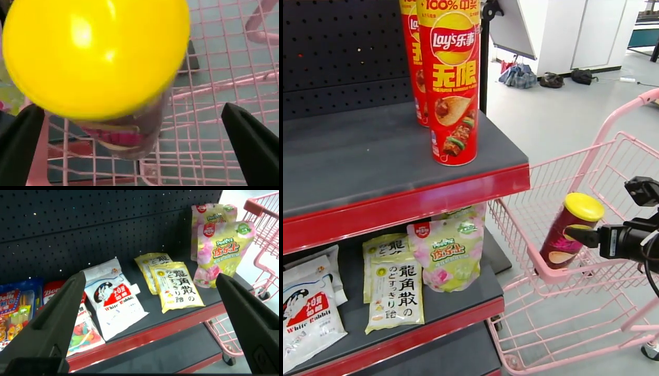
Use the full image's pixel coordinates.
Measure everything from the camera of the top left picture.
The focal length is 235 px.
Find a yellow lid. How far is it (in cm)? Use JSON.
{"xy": [93, 50], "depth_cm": 7.6}
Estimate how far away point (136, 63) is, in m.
0.077
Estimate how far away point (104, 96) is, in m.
0.078
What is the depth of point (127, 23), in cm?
7.6
